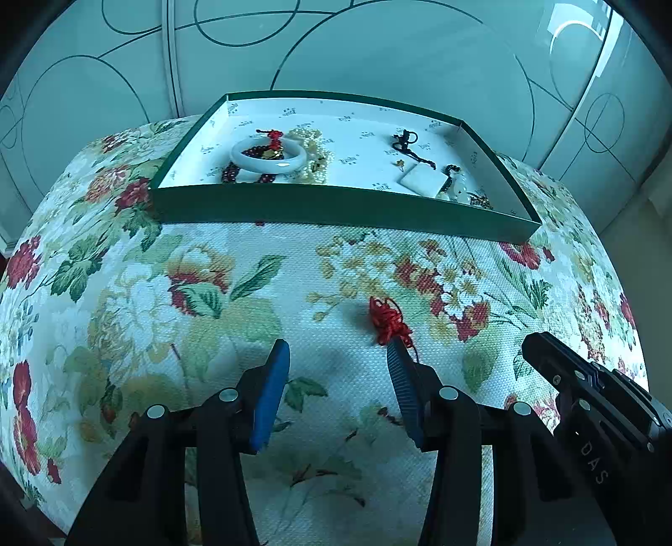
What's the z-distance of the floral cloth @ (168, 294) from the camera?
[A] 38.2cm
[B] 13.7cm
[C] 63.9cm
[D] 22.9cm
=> B
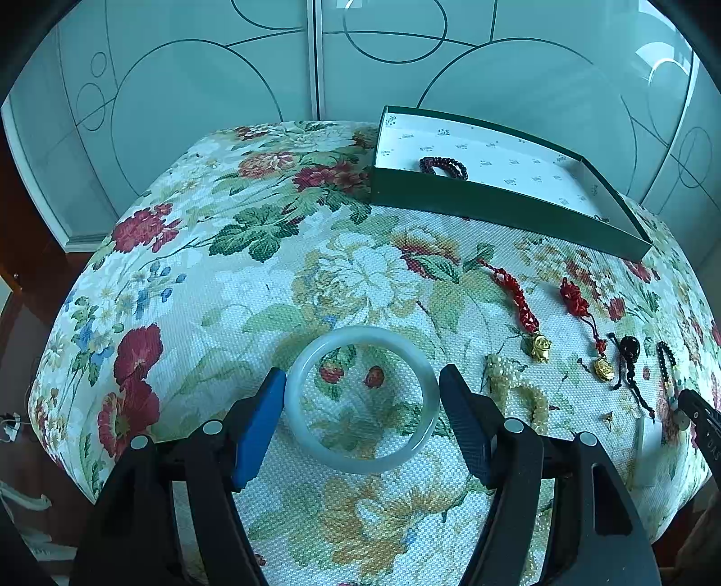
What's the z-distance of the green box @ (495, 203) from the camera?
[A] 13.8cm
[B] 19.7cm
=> B
